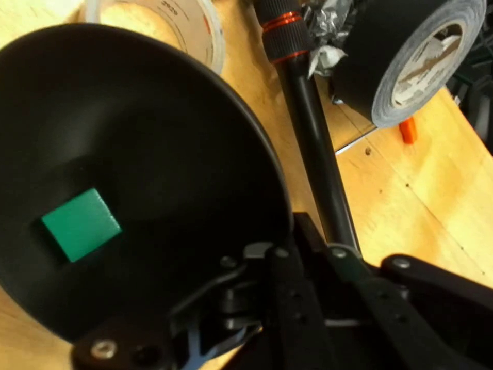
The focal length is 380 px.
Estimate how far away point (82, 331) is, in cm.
19.5
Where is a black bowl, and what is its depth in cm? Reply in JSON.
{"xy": [97, 111], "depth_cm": 19.4}
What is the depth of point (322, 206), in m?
0.33
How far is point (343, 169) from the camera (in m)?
0.39
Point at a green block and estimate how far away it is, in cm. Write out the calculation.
Location: (81, 223)
Endpoints: (56, 240), (107, 207)
Apparent size = √((107 - 56)² + (240 - 207)²) = 61 px
Real size ≈ 3.2 cm
Depth = focal length · real size / apparent size = 380 · 3.2 / 61 = 19.9 cm
